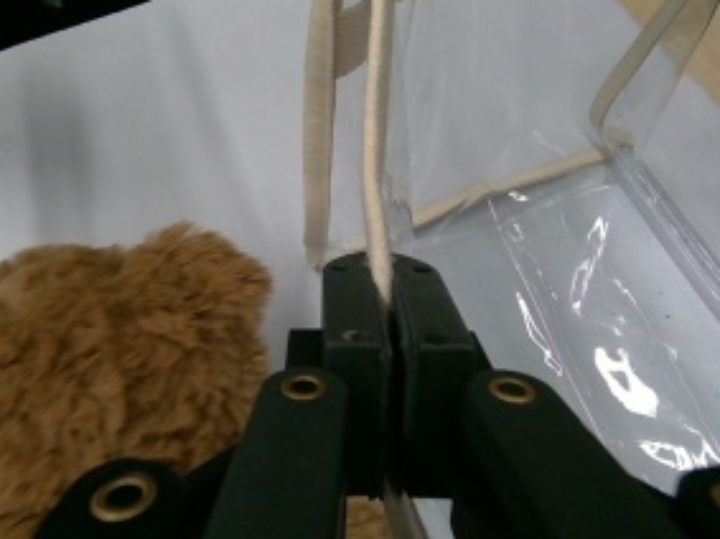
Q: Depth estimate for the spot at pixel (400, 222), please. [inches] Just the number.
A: 12.7
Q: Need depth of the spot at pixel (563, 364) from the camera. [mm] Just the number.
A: 283
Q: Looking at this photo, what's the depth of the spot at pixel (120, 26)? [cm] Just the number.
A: 41.6
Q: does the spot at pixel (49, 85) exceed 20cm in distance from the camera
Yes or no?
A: Yes
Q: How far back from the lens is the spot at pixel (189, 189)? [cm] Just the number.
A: 34.6
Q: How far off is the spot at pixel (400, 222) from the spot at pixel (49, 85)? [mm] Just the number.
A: 289
